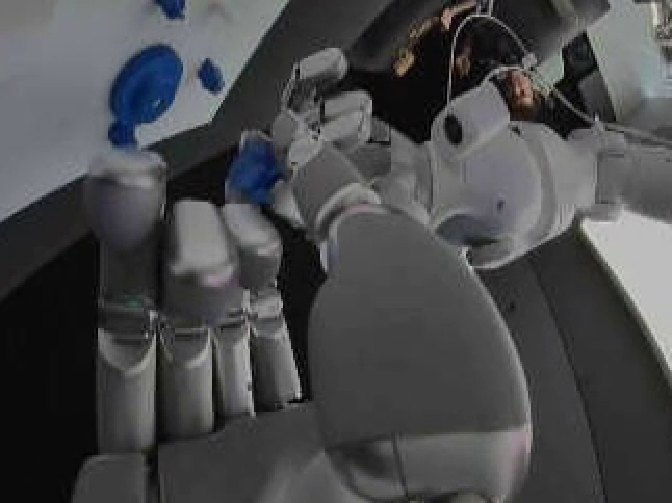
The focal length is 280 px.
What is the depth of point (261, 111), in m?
0.510
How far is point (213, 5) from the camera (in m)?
0.179
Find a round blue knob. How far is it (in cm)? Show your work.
Position in the image: (146, 88)
Edge pixels: (127, 124), (166, 46)
Size in pixels = √((166 - 127)² + (124 - 46)²) = 87 px
True size ≈ 5.5 cm
Distance from the camera = focal length × true size / size in pixels = 280 × 5.5 / 87 = 17.7 cm
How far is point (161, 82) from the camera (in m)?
0.177
